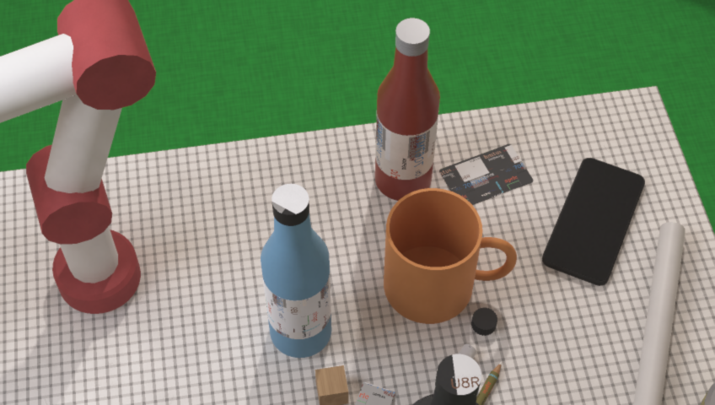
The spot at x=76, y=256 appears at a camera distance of 42.7 inches.
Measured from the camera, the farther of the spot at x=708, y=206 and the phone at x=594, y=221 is the spot at x=708, y=206.
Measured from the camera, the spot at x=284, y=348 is 43.9 inches away.
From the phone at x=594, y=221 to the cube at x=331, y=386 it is 12.9 inches.
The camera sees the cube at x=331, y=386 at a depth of 42.5 inches.
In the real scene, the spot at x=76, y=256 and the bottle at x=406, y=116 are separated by 13.1 inches, point to point.
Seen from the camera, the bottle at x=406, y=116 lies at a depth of 43.4 inches.
